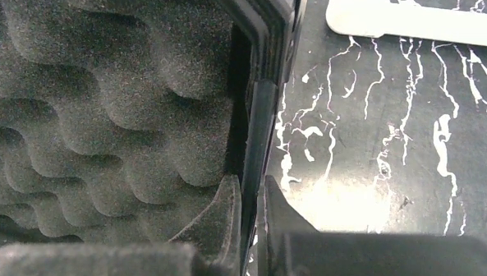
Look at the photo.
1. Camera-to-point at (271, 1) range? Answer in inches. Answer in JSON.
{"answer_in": 3.1}
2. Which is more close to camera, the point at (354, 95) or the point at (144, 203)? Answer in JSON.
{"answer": "point at (144, 203)"}
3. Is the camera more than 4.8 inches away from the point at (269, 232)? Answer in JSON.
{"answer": false}
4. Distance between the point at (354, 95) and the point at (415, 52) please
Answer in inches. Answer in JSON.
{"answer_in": 2.8}
